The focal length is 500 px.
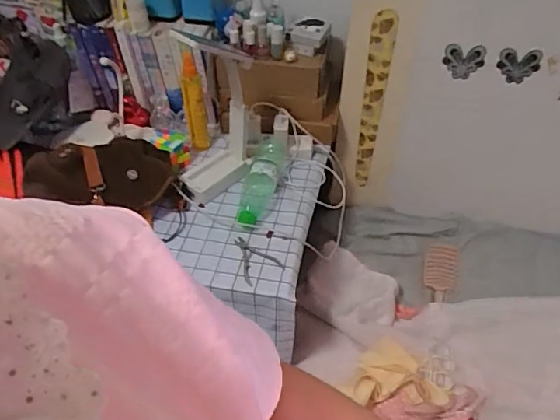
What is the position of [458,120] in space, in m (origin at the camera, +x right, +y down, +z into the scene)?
(0.409, -0.204, 1.154)

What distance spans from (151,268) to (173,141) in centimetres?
80.2

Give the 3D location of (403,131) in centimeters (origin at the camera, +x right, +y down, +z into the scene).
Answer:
(30.2, -18.9, 122.9)

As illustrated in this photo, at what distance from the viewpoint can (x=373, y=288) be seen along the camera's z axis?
1080 millimetres

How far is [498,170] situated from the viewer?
122.9 centimetres

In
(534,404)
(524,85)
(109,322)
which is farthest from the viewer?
(524,85)

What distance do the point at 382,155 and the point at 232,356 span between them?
1.117 meters

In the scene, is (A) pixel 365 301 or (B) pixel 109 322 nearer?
(B) pixel 109 322

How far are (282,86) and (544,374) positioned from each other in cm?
78.3

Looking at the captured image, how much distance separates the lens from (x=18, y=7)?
115.4 centimetres

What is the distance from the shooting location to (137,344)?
220mm

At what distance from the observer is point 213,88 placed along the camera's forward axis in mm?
1091

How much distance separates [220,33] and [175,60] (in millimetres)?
107

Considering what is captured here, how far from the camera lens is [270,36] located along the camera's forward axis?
104.1cm

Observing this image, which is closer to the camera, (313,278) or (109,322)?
(109,322)

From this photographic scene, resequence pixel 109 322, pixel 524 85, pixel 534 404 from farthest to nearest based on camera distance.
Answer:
pixel 524 85, pixel 534 404, pixel 109 322

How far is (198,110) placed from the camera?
42.19 inches

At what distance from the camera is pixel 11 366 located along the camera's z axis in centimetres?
17.5

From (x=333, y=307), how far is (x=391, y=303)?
4.95 inches

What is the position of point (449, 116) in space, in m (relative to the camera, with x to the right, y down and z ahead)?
(0.387, -0.213, 1.153)

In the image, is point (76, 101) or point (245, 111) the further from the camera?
point (76, 101)

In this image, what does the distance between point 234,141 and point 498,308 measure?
0.678m

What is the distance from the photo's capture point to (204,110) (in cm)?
106.1
